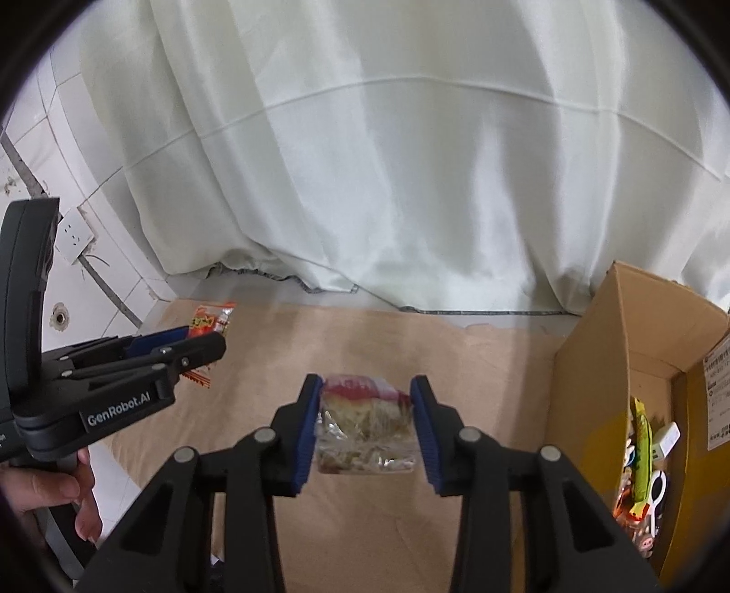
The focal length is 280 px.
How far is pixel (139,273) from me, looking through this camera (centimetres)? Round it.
49

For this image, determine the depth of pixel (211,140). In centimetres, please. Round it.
23

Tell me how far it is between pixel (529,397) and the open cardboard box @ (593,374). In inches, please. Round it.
4

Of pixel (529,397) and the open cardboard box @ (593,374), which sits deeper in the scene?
pixel (529,397)

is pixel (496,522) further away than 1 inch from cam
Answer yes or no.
yes

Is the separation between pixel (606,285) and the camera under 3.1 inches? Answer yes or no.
no

